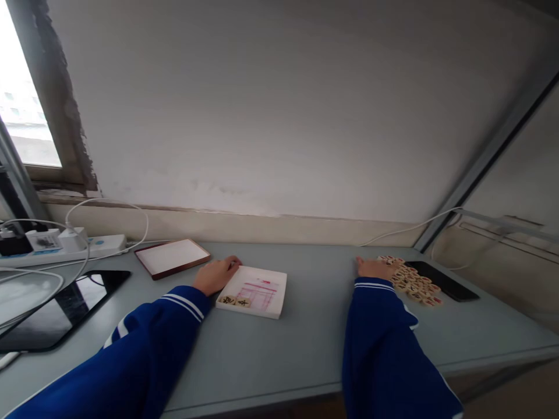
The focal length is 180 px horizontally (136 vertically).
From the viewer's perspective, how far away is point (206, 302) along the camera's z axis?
31.4cm

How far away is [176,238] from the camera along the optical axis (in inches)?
20.45

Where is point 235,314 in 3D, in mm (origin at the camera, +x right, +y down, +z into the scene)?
(-77, 244, 320)

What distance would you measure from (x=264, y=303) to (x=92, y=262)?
396mm

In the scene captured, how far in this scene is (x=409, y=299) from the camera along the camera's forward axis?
1.335 feet

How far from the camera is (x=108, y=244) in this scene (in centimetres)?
43.5

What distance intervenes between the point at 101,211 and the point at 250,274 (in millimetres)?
466

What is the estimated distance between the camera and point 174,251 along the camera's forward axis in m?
0.446

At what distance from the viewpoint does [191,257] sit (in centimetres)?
42.4

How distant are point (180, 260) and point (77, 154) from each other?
0.371 m

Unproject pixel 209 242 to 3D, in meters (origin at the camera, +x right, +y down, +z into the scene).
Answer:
(-0.216, 0.136, 0.566)

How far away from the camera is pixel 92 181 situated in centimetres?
43.3

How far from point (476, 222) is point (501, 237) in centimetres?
12.0

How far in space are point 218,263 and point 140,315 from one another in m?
0.156

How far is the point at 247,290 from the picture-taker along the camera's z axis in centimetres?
37.8

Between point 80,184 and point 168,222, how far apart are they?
0.698ft

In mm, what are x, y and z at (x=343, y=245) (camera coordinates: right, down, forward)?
(230, 170, 647)

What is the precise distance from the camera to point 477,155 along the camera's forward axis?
54.3cm
